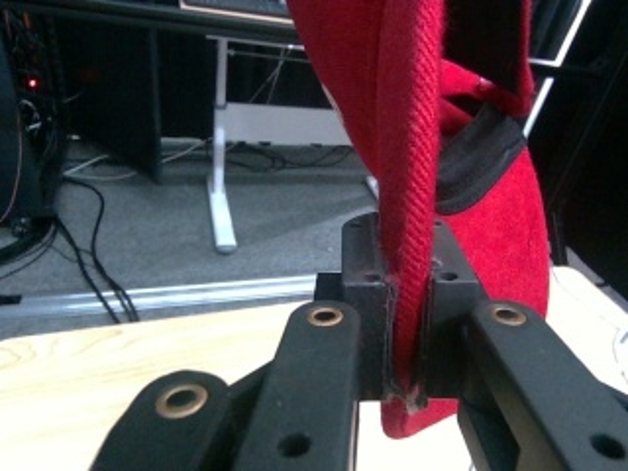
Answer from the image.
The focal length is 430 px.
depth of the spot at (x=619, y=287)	128.4 cm.
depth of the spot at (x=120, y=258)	141.9 cm.
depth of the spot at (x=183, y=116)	199.3 cm.
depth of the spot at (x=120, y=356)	43.7 cm.
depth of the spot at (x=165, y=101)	194.0 cm.
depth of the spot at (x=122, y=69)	143.3 cm.
